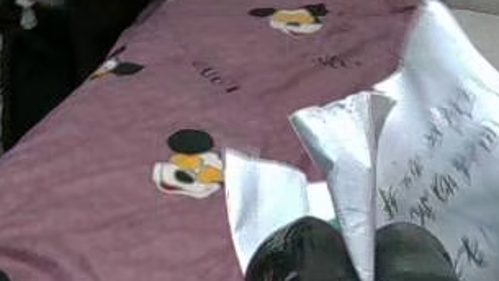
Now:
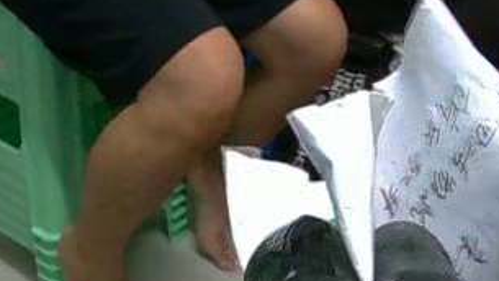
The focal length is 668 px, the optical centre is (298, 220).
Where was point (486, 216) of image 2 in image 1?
moved
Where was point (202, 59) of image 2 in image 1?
out of view
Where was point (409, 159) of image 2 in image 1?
moved
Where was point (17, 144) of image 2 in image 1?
out of view
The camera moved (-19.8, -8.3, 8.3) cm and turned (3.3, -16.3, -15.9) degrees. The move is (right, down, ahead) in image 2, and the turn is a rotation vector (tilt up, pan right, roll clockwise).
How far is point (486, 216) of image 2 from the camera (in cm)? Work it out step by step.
Same point in image 1: it moved, so can't triangulate
Depth ≈ 10.5 cm
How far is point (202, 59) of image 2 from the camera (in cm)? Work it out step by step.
Same point in image 1: out of view, so can't triangulate
Depth ≈ 76.0 cm
